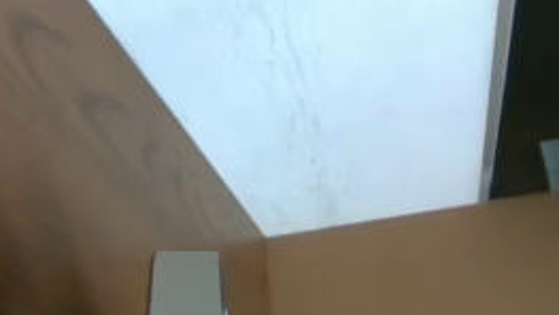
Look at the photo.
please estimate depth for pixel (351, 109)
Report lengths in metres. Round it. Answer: 0.84 m
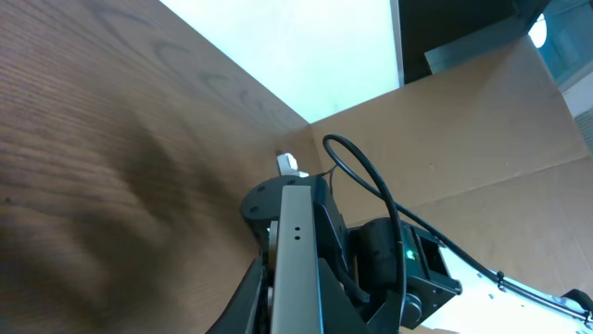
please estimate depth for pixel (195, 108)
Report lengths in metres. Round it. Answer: 0.48 m
